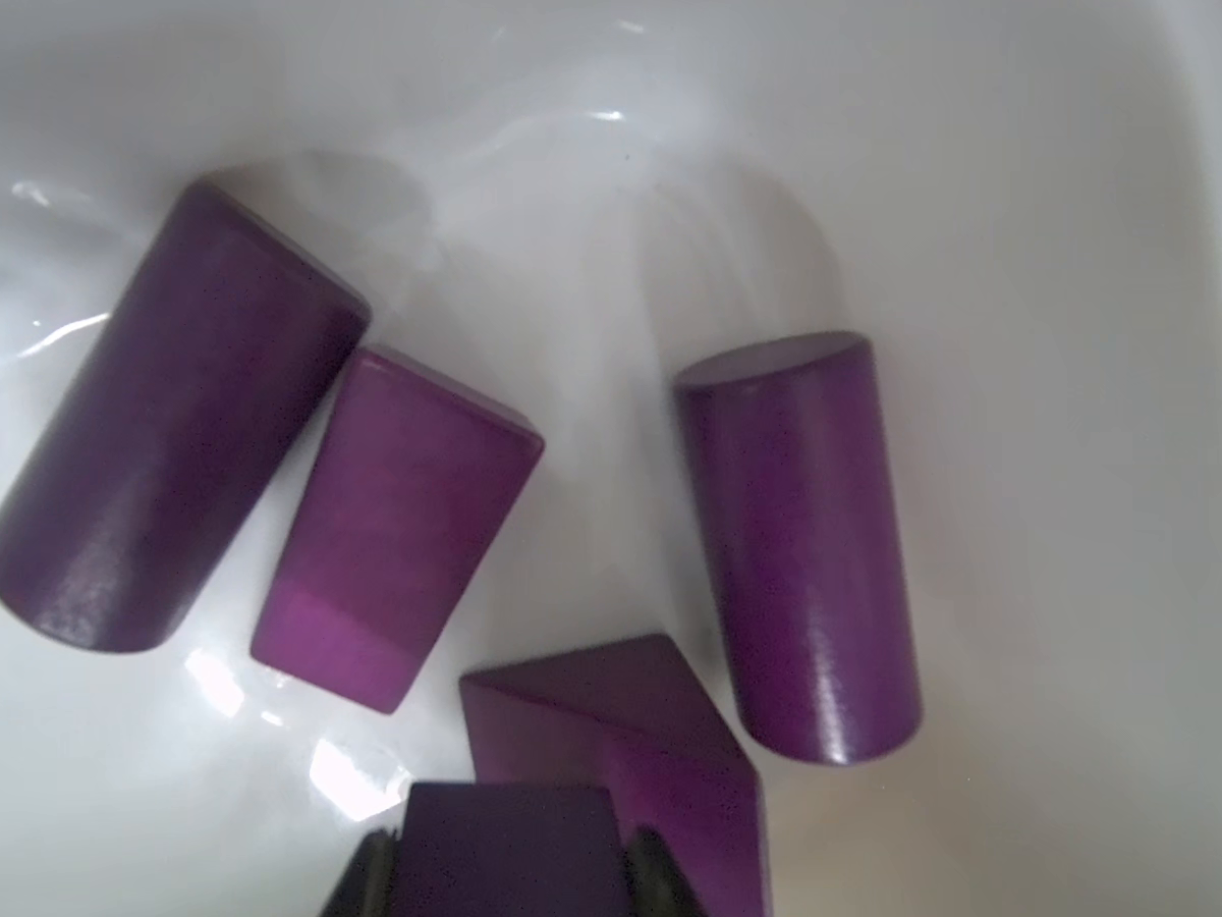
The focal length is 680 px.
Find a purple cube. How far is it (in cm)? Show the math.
Location: (427, 456)
Edge pixels: (302, 496), (475, 569)
Apparent size = √((475 − 302)² + (569 − 496)²) = 188 px
Actual size ≈ 2.8 cm
Distance from the camera = focal length × actual size / apparent size = 680 × 2.8 / 188 = 10.1 cm
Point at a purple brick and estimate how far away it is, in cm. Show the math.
Location: (223, 346)
Edge pixels: (43, 631), (286, 241)
Apparent size = √((286 − 43)² + (631 − 241)²) = 460 px
Actual size ≈ 5.9 cm
Distance from the camera = focal length × actual size / apparent size = 680 × 5.9 / 460 = 8.7 cm
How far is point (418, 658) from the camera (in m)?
0.117
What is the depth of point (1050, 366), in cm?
7.9
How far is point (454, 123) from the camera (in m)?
0.108
